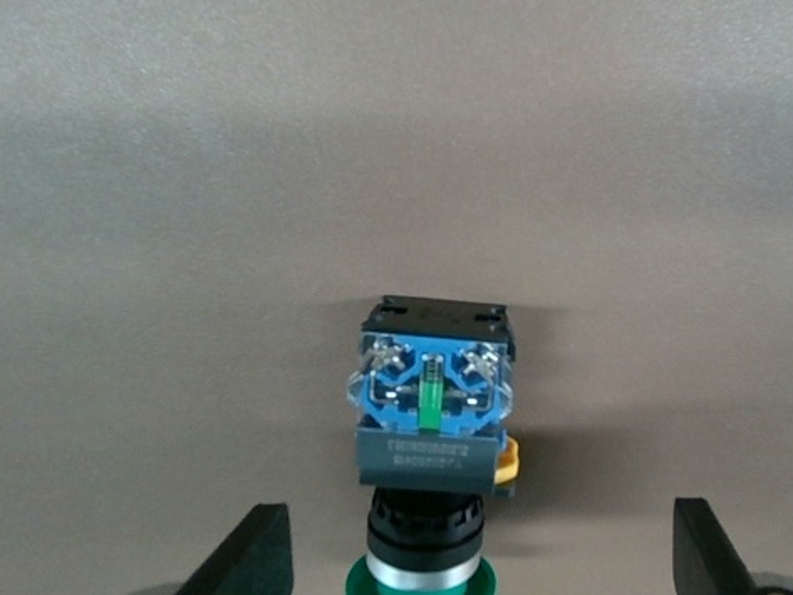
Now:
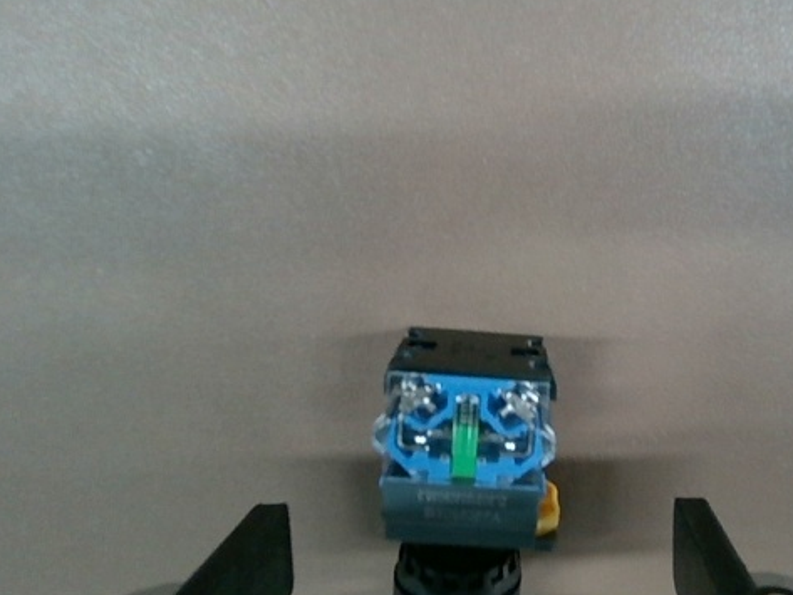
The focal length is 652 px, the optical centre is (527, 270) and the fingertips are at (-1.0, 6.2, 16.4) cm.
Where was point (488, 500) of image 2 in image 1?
[451, 449]
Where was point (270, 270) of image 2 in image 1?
[256, 241]
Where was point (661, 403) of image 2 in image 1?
[615, 368]
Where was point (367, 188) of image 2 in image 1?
[346, 167]
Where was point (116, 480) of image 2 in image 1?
[112, 436]
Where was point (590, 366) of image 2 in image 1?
[550, 333]
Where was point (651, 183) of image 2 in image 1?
[606, 165]
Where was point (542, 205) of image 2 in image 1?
[506, 184]
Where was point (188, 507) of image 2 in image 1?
[180, 462]
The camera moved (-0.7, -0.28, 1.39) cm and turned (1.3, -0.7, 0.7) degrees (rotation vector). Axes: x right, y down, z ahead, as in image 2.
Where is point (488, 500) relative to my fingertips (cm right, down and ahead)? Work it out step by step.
In image 1: (451, 449)
Lens distortion: small
Corrected for the turn = (451, 449) rotated by (-1.3, 0.7, -0.7) degrees = (461, 466)
Parallax in y = 466 − 500 = -34 px
Pixels from centre = 466 − 270 = 196 px
Depth = (focal length × move down − pixels from centre × move ahead) / parallax = (652 × (-0.28) − 196 × 1.39) / (-34) = (-182.56 − 272.44) / (-34) = -455 / (-34) = 13.4 cm
Right of the camera = (x − centre x) × depth / focal length = (488 − 527) × 13.4 / 652 = -0.8 cm
Down from the camera = (y − centre y) × depth / focal length = (500 − 270) × 13.4 / 652 = 4.7 cm
From the fingertips = (right, down, depth) − fingertips = (-0.8, 4.7, 13.4) − (-1.0, 6.2, 16.4) = (0.2, -1.5, -3.0) cm
Between the fingers? maybe
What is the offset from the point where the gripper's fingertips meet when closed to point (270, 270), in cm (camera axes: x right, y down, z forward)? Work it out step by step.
In image 1: (256, 241)
Lens distortion: small
Corrected for the turn = (256, 241) rotated by (-1.3, 0.7, -0.7) degrees = (265, 259)
Parallax in y = 259 − 270 = -11 px
Pixels from centre = 259 − 270 = -11 px
Depth = (focal length × move down − pixels from centre × move ahead) / parallax = (652 × (-0.28) − (-11) × 1.39) / (-11) = (-182.56 − (-15.29)) / (-11) = -167.27 / (-11) = 15.2 cm
Right of the camera = (x − centre x) × depth / focal length = (270 − 527) × 15.2 / 652 = -6.0 cm
Down from the camera = (y − centre y) × depth / focal length = (270 − 270) × 15.2 / 652 = 0.0 cm
From the fingertips = (right, down, depth) − fingertips = (-6.0, 0.0, 15.2) − (-1.0, 6.2, 16.4) = (-5.0, -6.2, -1.2) cm
Between the fingers? no
